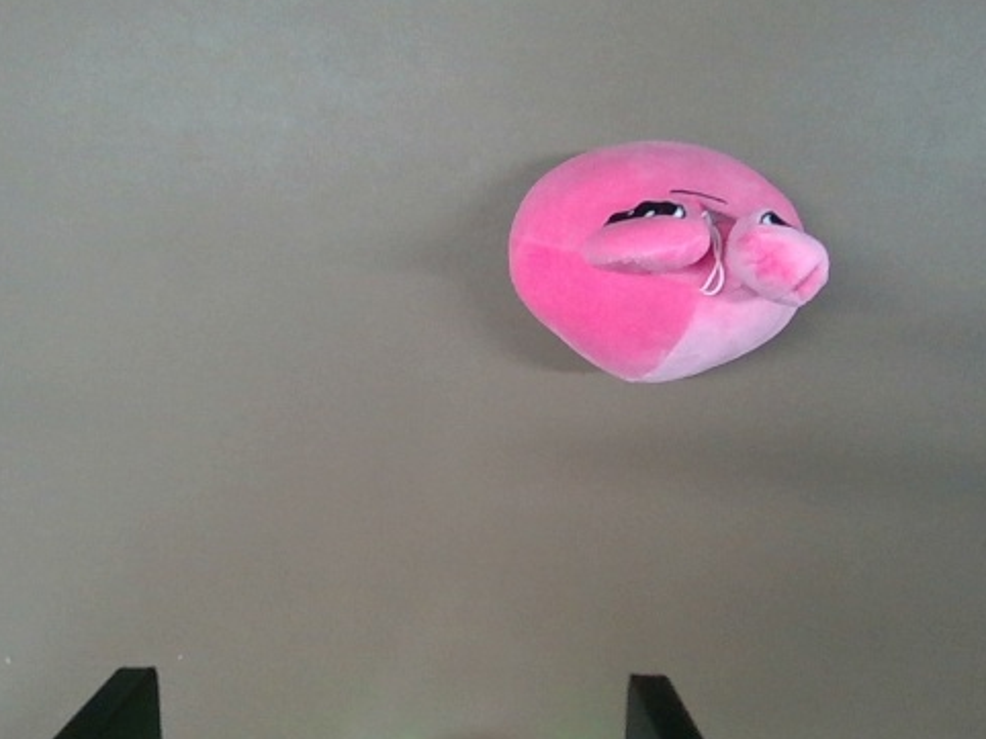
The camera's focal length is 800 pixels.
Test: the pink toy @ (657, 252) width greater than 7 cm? Yes.
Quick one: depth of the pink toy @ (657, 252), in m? The depth is 0.382 m.
